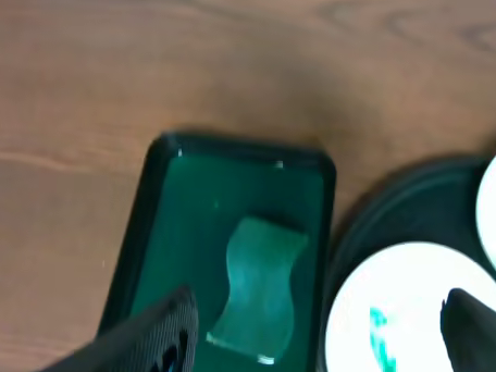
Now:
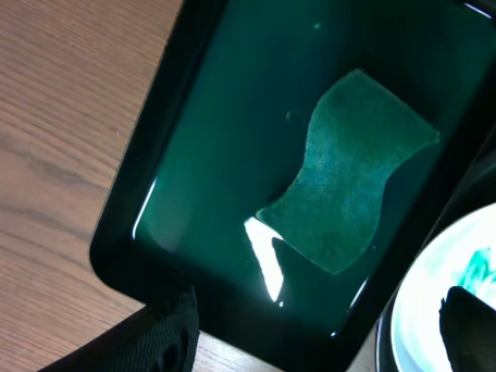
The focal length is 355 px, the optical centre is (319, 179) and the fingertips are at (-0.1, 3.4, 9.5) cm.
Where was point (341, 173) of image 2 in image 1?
[256, 285]
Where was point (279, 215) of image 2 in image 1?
[222, 330]
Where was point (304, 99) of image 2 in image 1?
[218, 249]
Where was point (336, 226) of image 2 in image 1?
[263, 322]
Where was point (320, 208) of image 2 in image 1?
[249, 314]
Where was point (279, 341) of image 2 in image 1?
out of view
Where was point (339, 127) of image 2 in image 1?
[245, 256]
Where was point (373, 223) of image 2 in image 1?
[289, 311]
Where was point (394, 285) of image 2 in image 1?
[316, 341]
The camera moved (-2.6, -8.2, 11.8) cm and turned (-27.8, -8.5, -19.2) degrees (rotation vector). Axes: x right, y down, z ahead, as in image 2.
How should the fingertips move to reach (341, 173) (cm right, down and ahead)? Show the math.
Match in image 1: (256, 285)
Lens distortion: small
Without the rotation = (256, 285) rotated by (27.8, 8.5, 19.2) degrees = (308, 94)
Shift in y = 94 - 173 = -79 px
Pixels from centre = 94 - 179 = -85 px
Depth = (focal length * move down - pixels from centre * move ahead) / shift = (355 * (-8.2) - (-85) * 11.8) / (-79) = (-2911 - (-1003)) / (-79) = -1908 / (-79) = 24.2 cm
Right of the camera = (x - centre x) * depth / focal length = (341 - 319) * 24.2 / 355 = 1.5 cm
Down from the camera = (y - centre y) * depth / focal length = (173 - 179) * 24.2 / 355 = -0.4 cm
Offset = (right, down, depth) - fingertips = (1.5, -0.4, 24.2) - (-0.1, 3.4, 9.5) = (1.6, -3.8, 14.7) cm
Between the fingers? no
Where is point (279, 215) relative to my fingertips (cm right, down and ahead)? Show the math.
Match in image 1: (222, 330)
Lens distortion: small
Without the rotation = (222, 330) rotated by (27.8, 8.5, 19.2) degrees = (268, 123)
Shift in y = 123 - 215 = -92 px
Pixels from centre = 123 - 179 = -56 px
Depth = (focal length * move down - pixels from centre * move ahead) / shift = (355 * (-8.2) - (-56) * 11.8) / (-92) = (-2911 - (-660.8)) / (-92) = -2250.2 / (-92) = 24.5 cm
Right of the camera = (x - centre x) * depth / focal length = (279 - 319) * 24.5 / 355 = -2.8 cm
Down from the camera = (y - centre y) * depth / focal length = (215 - 179) * 24.5 / 355 = 2.5 cm
Offset = (right, down, depth) - fingertips = (-2.8, 2.5, 24.5) - (-0.1, 3.4, 9.5) = (-2.7, -0.9, 15.0) cm
Between the fingers? no
